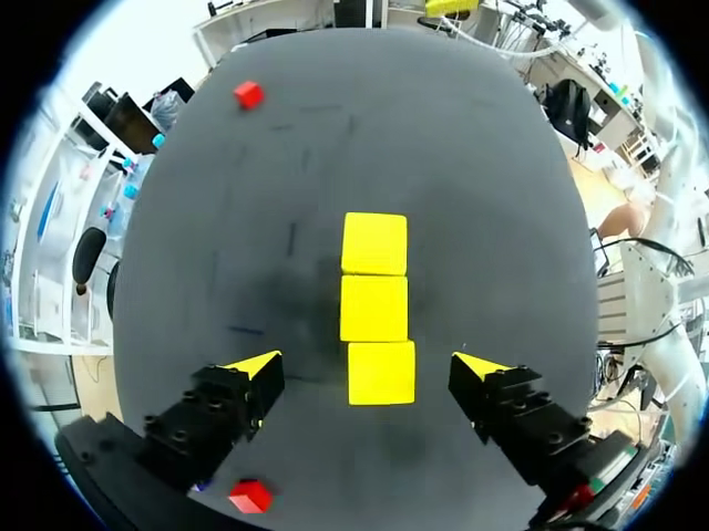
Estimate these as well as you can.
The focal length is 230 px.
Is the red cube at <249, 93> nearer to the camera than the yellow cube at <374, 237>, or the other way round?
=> yellow cube
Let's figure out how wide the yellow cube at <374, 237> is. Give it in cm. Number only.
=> 3.0
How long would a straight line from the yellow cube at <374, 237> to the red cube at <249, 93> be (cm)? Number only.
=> 30.9
